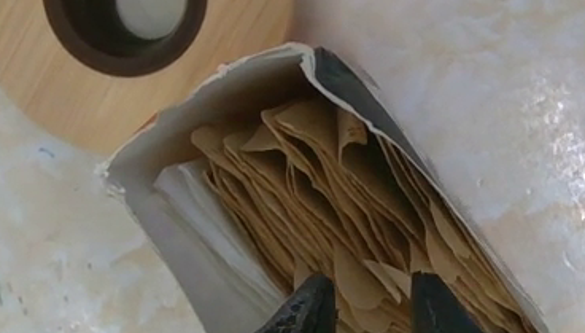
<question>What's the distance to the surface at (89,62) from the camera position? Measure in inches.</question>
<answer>Approximately 10.4 in</answer>
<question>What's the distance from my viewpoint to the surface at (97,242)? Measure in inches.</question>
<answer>Approximately 11.8 in</answer>
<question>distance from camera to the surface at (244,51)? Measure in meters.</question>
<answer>Approximately 0.251 m</answer>
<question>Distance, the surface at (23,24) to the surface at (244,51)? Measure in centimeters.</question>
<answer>Approximately 8.3 cm</answer>
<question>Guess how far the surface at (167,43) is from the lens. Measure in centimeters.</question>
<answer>Approximately 25.9 cm</answer>
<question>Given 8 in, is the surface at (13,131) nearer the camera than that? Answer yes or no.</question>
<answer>No</answer>
